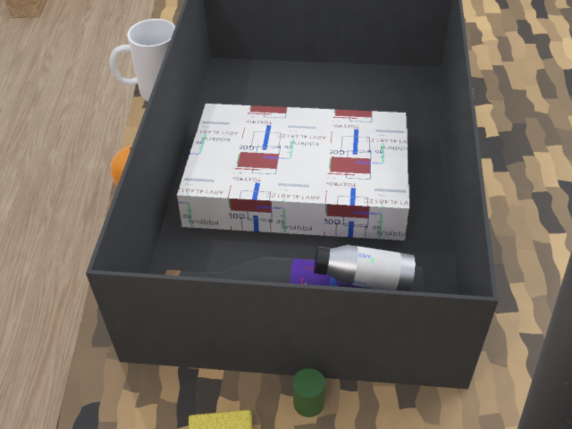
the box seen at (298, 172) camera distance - 36.7 inches
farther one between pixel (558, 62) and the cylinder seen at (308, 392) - pixel (558, 62)
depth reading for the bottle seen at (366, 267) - 29.7 inches
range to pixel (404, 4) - 43.6 inches
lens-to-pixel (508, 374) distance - 31.6 inches
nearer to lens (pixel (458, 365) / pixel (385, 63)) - pixel (458, 365)
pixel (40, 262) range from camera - 67.1 inches
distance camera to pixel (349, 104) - 44.4 inches
